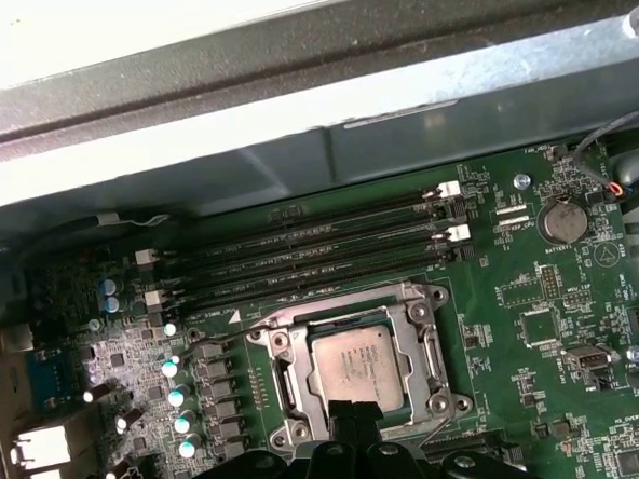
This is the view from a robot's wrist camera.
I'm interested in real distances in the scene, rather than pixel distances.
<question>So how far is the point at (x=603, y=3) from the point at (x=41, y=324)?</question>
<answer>About 24.3 cm</answer>
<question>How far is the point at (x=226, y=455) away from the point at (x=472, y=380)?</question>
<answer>About 13.1 cm</answer>
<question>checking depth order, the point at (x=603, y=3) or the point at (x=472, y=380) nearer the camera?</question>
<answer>The point at (x=603, y=3)</answer>
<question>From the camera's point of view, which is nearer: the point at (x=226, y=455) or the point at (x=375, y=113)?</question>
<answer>The point at (x=375, y=113)</answer>
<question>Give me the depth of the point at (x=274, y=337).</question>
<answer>About 21.2 cm</answer>
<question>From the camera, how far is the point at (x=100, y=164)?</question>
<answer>About 7.0 cm</answer>
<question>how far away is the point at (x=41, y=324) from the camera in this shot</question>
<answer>About 20.8 cm</answer>
